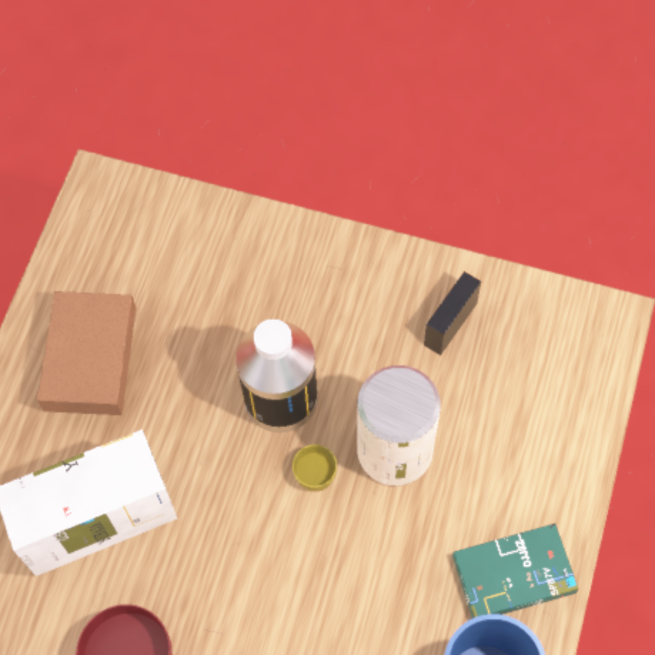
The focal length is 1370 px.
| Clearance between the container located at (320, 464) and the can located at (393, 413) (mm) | 20 |
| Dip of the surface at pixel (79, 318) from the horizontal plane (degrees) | 0 |
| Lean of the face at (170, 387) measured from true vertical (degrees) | 90 |
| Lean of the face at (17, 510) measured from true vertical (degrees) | 90 |
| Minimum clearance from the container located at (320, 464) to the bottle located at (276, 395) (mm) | 25 |
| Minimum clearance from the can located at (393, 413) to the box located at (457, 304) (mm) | 66 |
